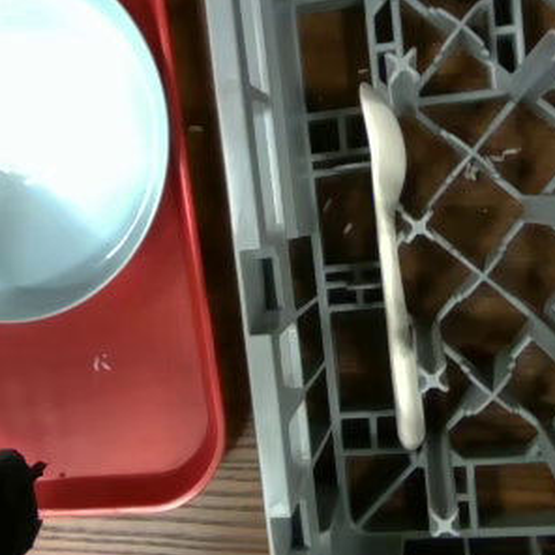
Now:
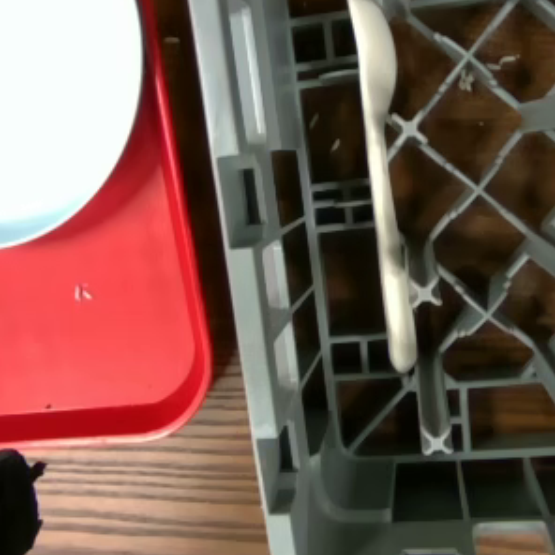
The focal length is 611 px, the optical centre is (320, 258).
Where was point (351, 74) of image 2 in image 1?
[364, 166]
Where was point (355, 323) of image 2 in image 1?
[364, 399]
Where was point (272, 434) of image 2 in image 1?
[286, 513]
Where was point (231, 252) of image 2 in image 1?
[250, 336]
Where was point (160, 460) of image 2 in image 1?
[169, 530]
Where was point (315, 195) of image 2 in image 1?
[328, 277]
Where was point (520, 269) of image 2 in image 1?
[523, 350]
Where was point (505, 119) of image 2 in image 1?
[508, 206]
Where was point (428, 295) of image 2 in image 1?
[436, 381]
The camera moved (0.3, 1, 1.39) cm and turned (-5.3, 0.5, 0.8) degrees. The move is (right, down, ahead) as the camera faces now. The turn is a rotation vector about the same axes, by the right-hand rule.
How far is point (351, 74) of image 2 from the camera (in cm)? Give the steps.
Same point in image 1: (364, 166)
Lens distortion: small
With the camera's turn undone = (364, 166) rotated by (5.3, -0.5, -0.8) degrees = (358, 107)
Disparity in y = 107 - 74 = 33 px
Pixels from centre = 107 - 258 = -151 px
Depth = (focal length * move down - pixels from centre * move ahead) / disparity = (611 * 1 - (-151) * 1.39) / 33 = (611 - (-209.89)) / 33 = 820.89 / 33 = 24.9 cm
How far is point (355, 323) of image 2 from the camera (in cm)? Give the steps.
Same point in image 1: (364, 399)
Lens distortion: small
With the camera's turn undone = (364, 399) rotated by (5.3, -0.5, -0.8) degrees = (359, 340)
Disparity in y = 340 - 323 = 17 px
Pixels from centre = 340 - 258 = 82 px
Depth = (focal length * move down - pixels from centre * move ahead) / disparity = (611 * 1 - 82 * 1.39) / 17 = (611 - 113.98) / 17 = 497.02 / 17 = 29.2 cm
